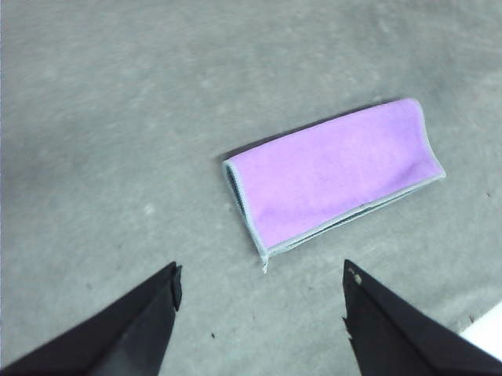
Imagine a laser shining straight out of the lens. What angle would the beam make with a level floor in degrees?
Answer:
73
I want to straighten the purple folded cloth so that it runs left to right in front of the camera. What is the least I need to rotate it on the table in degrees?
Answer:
25
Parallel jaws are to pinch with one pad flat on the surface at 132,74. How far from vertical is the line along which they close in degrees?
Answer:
0
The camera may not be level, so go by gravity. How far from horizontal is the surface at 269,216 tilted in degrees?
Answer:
10
